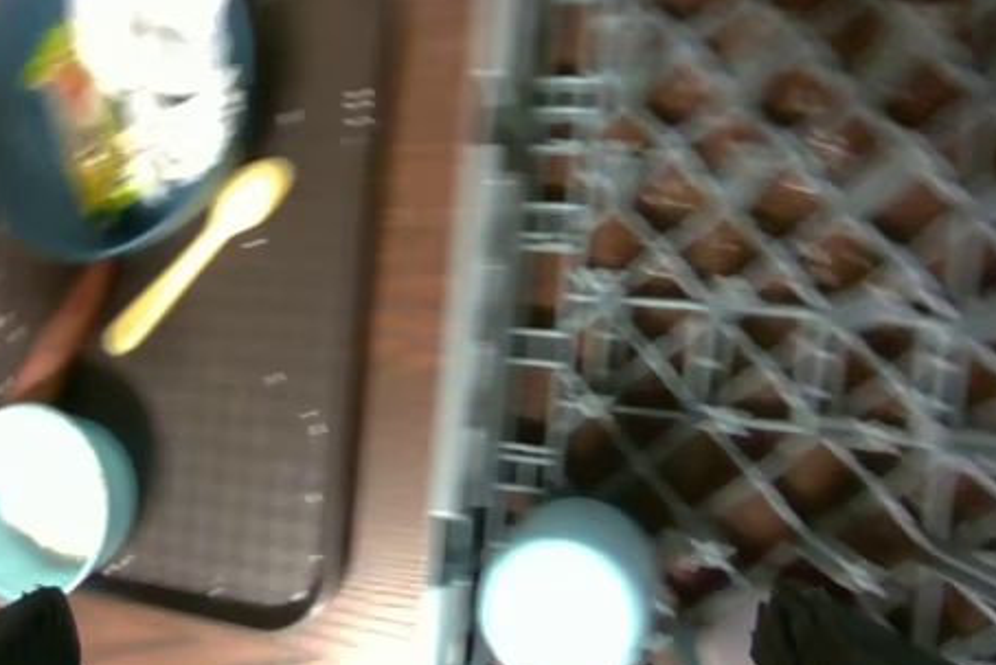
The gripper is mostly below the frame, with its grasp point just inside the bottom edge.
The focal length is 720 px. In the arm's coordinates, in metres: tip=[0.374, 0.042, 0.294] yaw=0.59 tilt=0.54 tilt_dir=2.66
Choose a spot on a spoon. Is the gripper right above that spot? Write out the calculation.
Spoon: at (251, 194)
Going straight down, the gripper lands at: (560, 476)
Offset right in the image ≈ -0.182 m
Offset up in the image ≈ 0.165 m
Image right, in the arm's axes = (cos(yaw), sin(yaw)) = (cos(0.59), sin(0.59)) = (0.831, 0.556)
Image up, in the arm's axes = (-sin(yaw), cos(yaw)) = (-0.556, 0.831)
Move = offset right · image right + offset up · image up = -0.182 · (0.831, 0.556) + 0.165 · (-0.556, 0.831) = (-0.243, 0.036) m
New position = tip + move = (0.374, 0.042) + (-0.243, 0.036) = (0.131, 0.078) m
Distance to move = √((-0.243)² + 0.036²) = 0.246 m
Lined up (within 0.02 m)? 0.246 ≥ 0.02, so no
